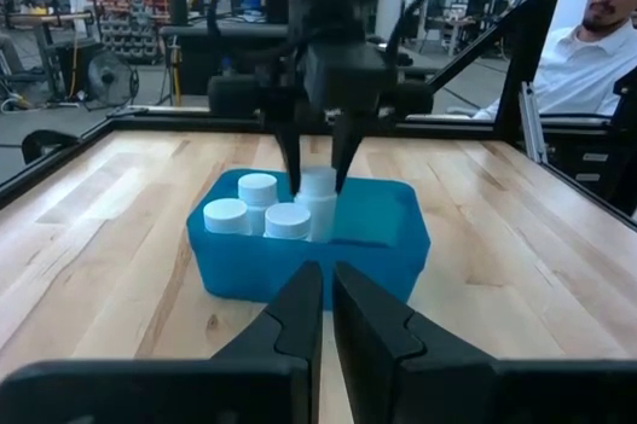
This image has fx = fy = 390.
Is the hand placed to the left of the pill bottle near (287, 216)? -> no
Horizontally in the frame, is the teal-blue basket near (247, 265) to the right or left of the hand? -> left
